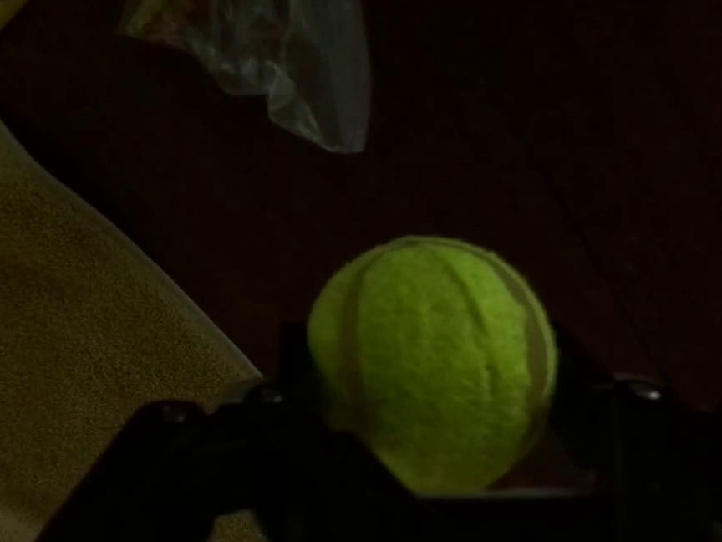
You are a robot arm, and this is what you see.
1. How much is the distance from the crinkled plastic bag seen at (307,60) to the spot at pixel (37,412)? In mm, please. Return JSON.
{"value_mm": 229}
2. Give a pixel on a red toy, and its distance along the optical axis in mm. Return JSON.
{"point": null, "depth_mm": null}
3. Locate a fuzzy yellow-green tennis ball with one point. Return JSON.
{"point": [432, 346]}
